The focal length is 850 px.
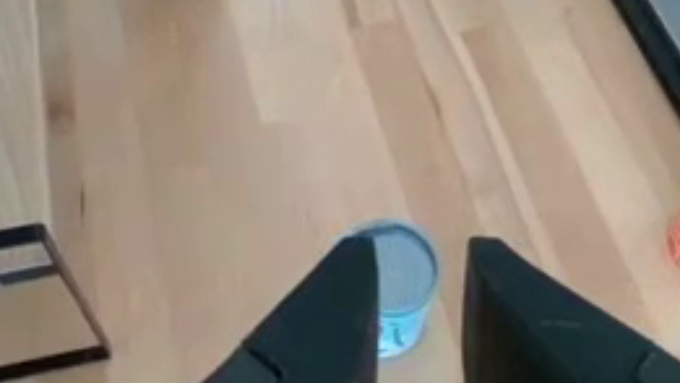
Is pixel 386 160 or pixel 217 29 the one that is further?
pixel 217 29

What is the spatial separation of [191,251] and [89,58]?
206 millimetres

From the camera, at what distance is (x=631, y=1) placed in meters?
0.75

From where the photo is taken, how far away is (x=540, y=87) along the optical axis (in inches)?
27.78

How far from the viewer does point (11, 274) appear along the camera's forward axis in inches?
17.42

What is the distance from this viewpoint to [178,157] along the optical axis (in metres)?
0.66

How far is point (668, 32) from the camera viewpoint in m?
0.73

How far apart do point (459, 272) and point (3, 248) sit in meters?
0.32

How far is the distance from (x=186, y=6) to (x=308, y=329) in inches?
27.38

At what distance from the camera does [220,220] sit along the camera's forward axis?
0.63m

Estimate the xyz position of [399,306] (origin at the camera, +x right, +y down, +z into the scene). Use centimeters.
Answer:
(3.6, 6.9, 51.8)

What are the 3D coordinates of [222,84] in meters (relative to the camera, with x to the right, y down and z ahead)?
(-0.098, -0.090, 0.697)

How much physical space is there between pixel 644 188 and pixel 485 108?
0.14m

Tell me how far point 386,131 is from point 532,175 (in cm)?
12.0

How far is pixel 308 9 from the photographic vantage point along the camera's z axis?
74.1 cm

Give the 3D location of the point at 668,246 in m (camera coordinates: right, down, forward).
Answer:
(0.245, 0.040, 0.634)

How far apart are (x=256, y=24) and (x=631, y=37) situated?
1.080ft

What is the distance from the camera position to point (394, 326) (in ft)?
1.75

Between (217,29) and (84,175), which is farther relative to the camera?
(217,29)

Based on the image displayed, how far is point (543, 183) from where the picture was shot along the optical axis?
2.159 feet
